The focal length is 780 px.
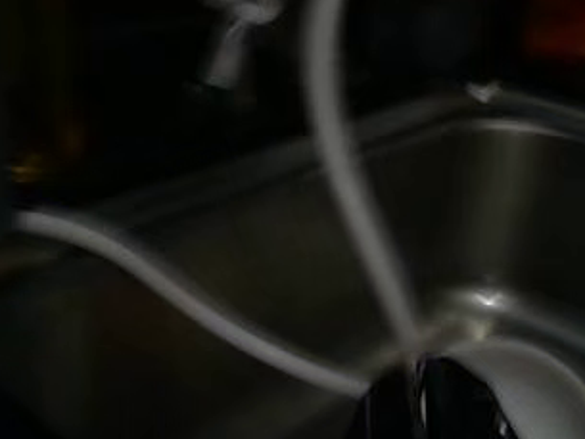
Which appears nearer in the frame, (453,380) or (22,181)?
(453,380)

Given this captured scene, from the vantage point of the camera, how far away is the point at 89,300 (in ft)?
1.306

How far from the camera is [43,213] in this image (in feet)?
1.300

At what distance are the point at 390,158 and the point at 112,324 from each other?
0.782 feet

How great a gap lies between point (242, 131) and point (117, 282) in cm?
13.8

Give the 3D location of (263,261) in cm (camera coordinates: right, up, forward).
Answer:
(-1.7, -2.7, 49.2)

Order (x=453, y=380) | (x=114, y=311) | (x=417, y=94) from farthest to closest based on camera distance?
(x=417, y=94)
(x=114, y=311)
(x=453, y=380)

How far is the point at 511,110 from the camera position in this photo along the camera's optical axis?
61.5 centimetres

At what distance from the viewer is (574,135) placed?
0.603m

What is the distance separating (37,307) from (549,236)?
1.393 feet

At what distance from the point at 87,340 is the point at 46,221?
6.4 cm

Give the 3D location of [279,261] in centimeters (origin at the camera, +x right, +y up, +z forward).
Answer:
(-0.7, -2.8, 50.2)

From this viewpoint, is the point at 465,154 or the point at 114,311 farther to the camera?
the point at 465,154

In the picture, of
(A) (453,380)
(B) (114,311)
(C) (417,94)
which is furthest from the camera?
(C) (417,94)

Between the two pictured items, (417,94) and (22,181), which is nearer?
(22,181)

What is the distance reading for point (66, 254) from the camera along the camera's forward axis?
1.299ft

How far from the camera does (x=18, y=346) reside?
37.8cm

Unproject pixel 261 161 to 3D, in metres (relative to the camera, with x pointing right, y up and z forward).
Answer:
(-0.018, 0.035, 0.486)

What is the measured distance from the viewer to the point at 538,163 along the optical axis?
61.8cm

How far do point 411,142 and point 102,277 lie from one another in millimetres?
261

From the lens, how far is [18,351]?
0.379 m

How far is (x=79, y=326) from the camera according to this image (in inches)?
15.67

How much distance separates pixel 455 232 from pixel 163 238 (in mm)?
296
